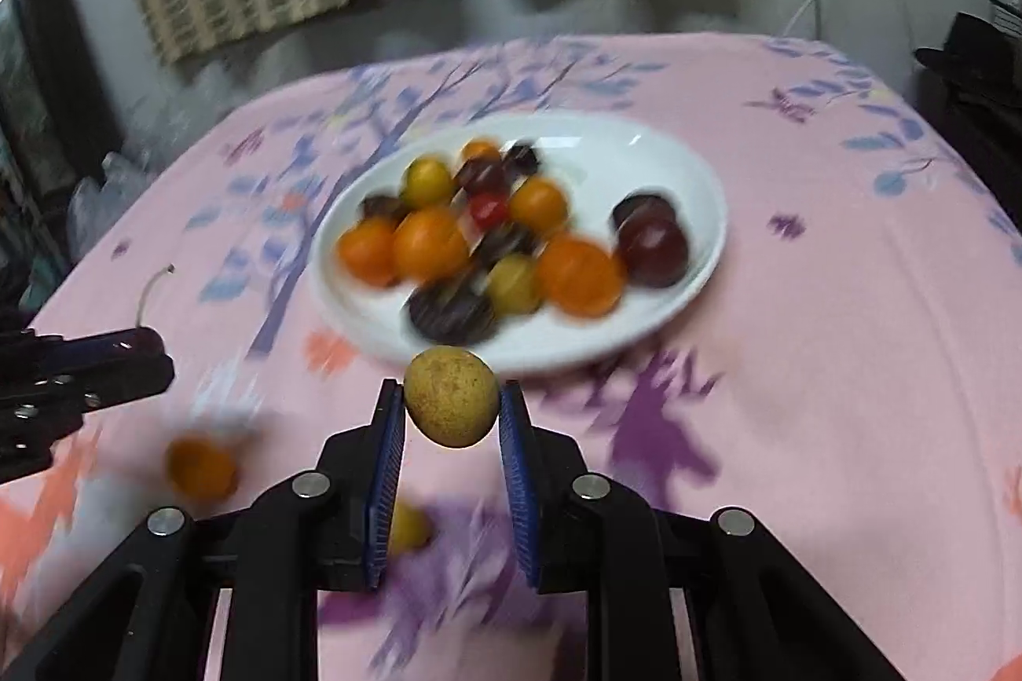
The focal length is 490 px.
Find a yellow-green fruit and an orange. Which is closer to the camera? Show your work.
Yellow-green fruit: pixel (451, 388), depth ≈ 11.4 cm
Orange: pixel (582, 278), depth ≈ 22.5 cm
Comparison: 11.4 < 22.5
Closer: yellow-green fruit
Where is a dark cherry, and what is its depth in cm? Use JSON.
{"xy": [652, 243], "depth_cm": 22.4}
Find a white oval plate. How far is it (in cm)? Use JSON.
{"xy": [599, 157], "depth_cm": 34.3}
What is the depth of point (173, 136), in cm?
103.7
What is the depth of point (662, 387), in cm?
20.5
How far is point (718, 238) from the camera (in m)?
0.222
